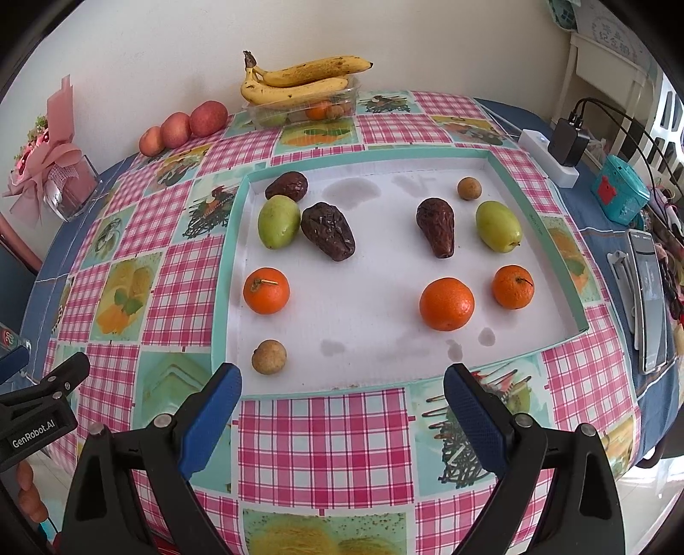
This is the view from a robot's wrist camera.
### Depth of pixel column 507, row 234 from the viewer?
18.0 centimeters.

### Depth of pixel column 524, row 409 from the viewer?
14.6 centimeters.

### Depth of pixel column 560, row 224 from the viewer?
22.0 centimeters.

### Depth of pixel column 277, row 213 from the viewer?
20.6 centimeters.

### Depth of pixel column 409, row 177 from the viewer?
26.1 centimeters.

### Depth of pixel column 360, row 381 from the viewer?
17.2 centimeters.

